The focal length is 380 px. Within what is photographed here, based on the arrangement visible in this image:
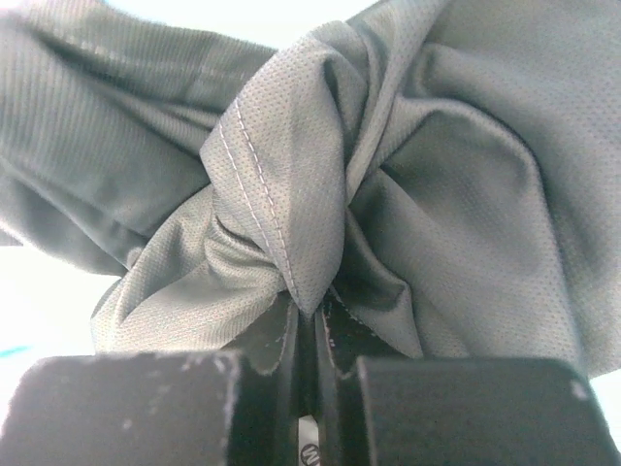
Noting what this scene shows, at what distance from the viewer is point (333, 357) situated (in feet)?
0.24

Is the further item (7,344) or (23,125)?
(7,344)

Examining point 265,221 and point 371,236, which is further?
point 371,236

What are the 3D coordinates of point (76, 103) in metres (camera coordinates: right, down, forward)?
(-0.074, -0.042, 0.118)

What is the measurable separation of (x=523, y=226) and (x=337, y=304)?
0.06m

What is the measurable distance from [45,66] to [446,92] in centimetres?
12.1

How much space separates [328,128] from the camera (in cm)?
10.1

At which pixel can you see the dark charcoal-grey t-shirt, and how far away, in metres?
[340, 194], 0.106 metres

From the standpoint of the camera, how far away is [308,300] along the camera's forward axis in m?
0.11

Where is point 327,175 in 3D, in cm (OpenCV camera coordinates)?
(0.4, -1.7, 10.3)

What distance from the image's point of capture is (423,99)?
4.40 inches

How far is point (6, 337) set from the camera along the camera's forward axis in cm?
30.9

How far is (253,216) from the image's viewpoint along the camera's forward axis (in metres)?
0.11

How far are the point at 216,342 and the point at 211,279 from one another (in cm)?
2.4

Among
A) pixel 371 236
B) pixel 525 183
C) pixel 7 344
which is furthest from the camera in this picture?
pixel 7 344

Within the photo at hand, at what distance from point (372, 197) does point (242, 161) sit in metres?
0.04

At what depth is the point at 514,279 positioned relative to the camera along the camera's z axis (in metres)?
0.10

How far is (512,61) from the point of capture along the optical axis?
10.3cm
